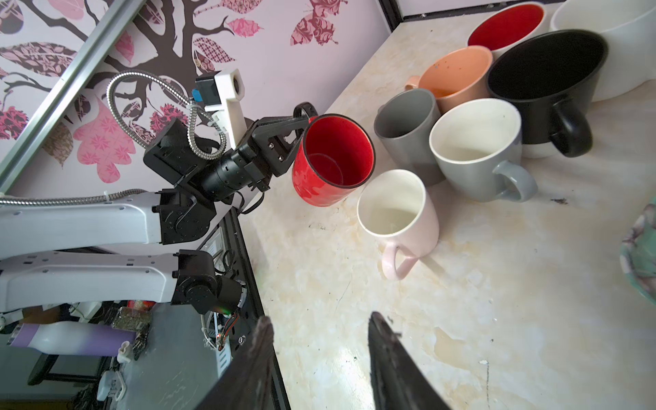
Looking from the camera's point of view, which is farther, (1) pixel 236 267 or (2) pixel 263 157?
(1) pixel 236 267

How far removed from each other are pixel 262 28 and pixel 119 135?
419 millimetres

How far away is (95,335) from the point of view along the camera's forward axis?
0.62 meters

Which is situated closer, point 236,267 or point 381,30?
point 236,267

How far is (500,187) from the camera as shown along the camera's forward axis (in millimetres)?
246

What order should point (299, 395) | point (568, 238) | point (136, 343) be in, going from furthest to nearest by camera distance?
point (136, 343), point (299, 395), point (568, 238)

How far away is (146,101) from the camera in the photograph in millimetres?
539

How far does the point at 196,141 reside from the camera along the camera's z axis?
323 mm

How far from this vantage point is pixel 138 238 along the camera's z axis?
1.098 ft

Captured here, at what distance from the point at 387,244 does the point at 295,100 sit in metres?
0.55

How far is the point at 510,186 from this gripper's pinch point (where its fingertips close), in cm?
22.6

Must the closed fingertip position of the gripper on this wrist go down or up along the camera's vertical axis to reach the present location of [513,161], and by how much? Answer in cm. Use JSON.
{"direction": "up", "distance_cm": 8.1}

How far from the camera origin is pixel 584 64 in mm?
222

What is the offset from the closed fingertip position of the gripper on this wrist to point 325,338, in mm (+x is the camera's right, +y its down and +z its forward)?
(11, 147, 242)

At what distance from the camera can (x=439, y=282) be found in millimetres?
281

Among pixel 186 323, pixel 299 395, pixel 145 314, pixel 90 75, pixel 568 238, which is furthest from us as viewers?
pixel 145 314

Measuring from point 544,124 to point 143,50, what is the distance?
702 millimetres

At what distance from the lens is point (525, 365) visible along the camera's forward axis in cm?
20.8

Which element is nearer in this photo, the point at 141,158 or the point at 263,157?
the point at 263,157

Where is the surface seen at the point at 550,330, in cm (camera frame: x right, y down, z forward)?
(21.2, 11.6, 20.9)

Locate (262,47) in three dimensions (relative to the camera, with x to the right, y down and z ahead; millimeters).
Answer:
(-142, -354, 589)

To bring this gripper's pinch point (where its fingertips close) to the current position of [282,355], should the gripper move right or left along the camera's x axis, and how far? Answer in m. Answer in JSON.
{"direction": "left", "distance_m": 0.056}

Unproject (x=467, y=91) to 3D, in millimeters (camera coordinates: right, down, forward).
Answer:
(182, -118, 280)

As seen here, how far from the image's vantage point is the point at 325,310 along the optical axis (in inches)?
14.14

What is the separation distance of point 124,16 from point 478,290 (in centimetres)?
72.0

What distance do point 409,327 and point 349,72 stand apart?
0.67m

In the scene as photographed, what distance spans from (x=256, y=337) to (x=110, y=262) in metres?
0.41
